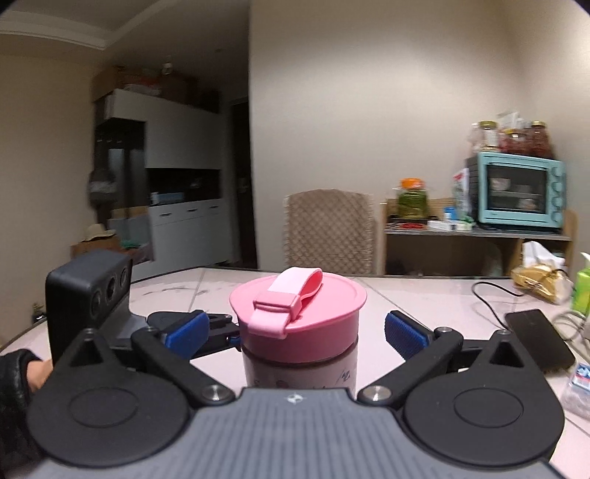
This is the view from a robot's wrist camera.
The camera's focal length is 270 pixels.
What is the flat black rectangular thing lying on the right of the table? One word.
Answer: Phone
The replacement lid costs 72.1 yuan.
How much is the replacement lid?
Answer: 72.1 yuan
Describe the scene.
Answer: A gripper with blue-tipped fingers is positioned around a container with a pink lid on a pale table. Behind it are a patterned chair and a shelf holding jars and a light blue countertop oven. White cabinets and cardboard boxes are visible on the left.
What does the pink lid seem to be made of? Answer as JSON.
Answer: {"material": "plastic"}
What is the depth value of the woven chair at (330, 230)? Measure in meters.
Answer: Around 1.268 m.
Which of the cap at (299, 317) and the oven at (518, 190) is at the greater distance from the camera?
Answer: The oven is further.
